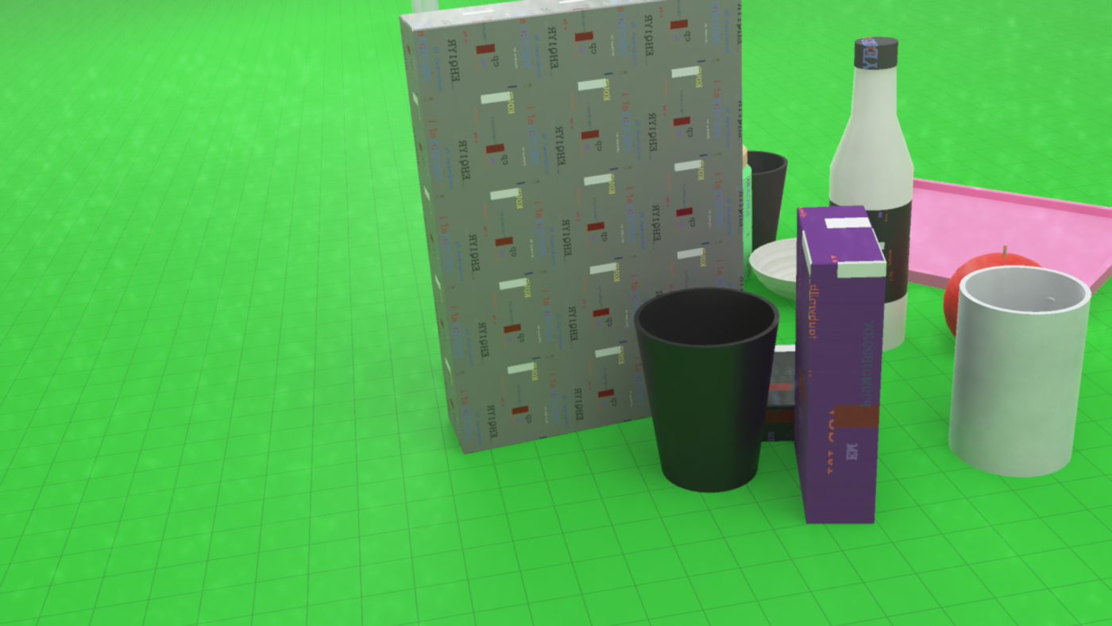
### How far is the box located at <838, 362> from where the picture was taken?
26.1 in

### Point <694, 226> or point <423, 300>: which one is farther away from the camera?
point <423, 300>

### Let me know the depth of the cup located at <708, 382>.
27.7 in

### Report the point-to-point distance between the cup located at <708, 382> and the mug located at <1017, 369>.
7.3 in

### How much is the distance from the box located at <838, 362> to point <794, 183>?
25.6 in

### Estimate the camera's range to the mug located at <1017, 369>.
27.9 in

